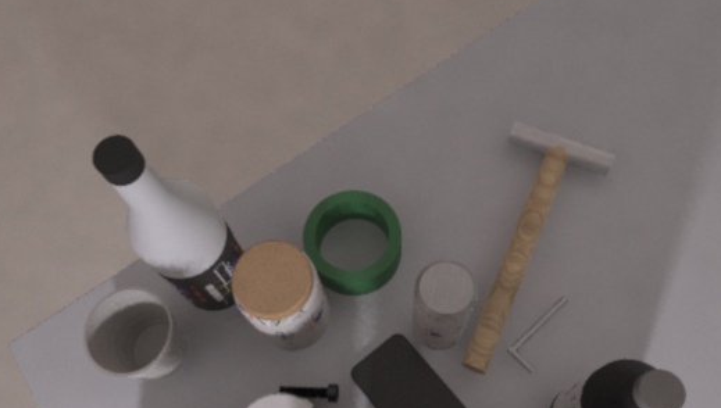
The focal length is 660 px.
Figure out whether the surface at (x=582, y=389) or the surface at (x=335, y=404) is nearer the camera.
the surface at (x=582, y=389)
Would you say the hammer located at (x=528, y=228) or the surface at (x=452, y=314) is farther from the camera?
the hammer located at (x=528, y=228)
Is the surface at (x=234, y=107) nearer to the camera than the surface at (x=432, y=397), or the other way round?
the surface at (x=432, y=397)
